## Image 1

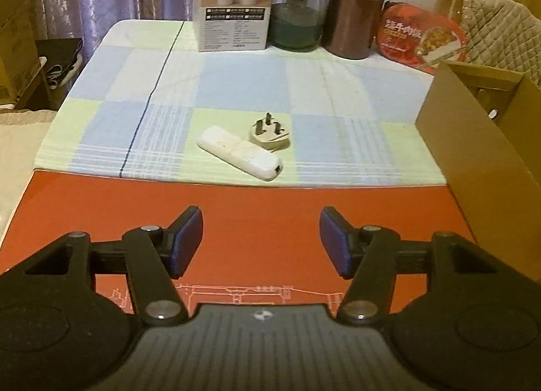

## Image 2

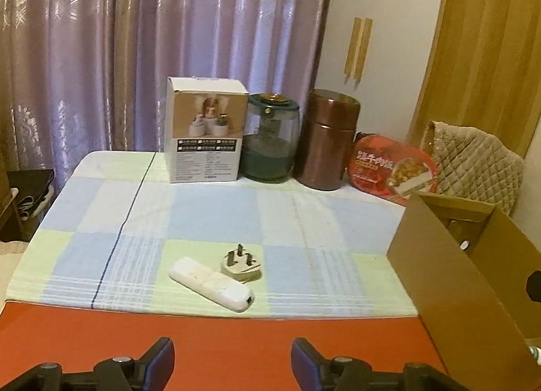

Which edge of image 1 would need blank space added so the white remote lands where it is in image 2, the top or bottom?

top

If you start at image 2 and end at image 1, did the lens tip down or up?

down

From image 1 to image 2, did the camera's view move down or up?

up

